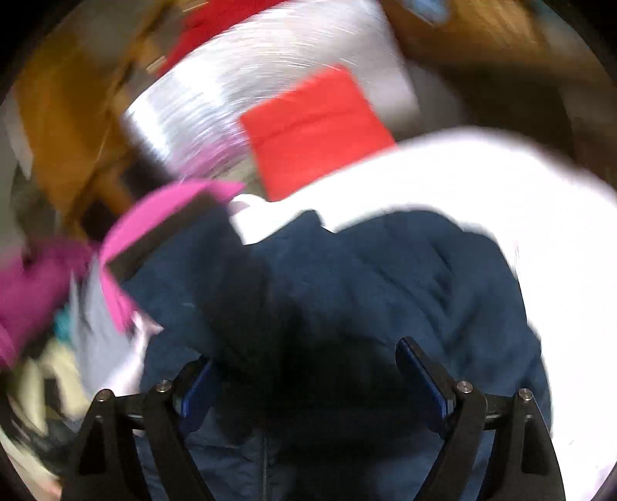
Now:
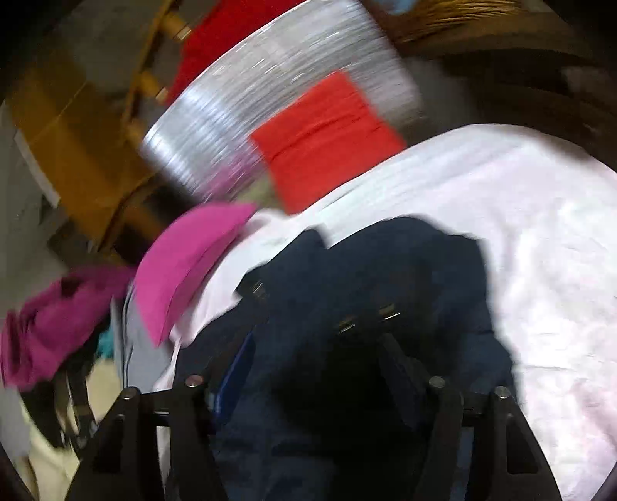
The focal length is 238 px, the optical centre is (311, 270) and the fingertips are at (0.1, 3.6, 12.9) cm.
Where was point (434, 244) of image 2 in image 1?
[452, 238]
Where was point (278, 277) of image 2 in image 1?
[272, 258]
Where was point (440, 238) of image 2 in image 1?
[457, 232]
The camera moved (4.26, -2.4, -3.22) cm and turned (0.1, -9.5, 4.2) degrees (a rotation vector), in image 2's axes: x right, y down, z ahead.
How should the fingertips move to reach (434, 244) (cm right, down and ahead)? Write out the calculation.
Match in image 1: (452, 238)
Lens distortion: too large to triangulate
Depth ≈ 19.5 cm
Right of the camera ≈ 11.1 cm
Down from the camera ≈ -2.3 cm
From the fingertips = (right, down, depth) − fingertips = (11.1, -2.3, 19.5) − (0.1, 3.6, 12.9) = (11.0, -5.9, 6.6) cm
Between the fingers? no
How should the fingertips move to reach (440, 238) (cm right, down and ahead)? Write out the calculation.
Match in image 1: (457, 232)
Lens distortion: too large to triangulate
Depth ≈ 19.6 cm
Right of the camera ≈ 11.9 cm
Down from the camera ≈ -3.0 cm
From the fingertips = (right, down, depth) − fingertips = (11.9, -3.0, 19.6) − (0.1, 3.6, 12.9) = (11.8, -6.6, 6.7) cm
Between the fingers? no
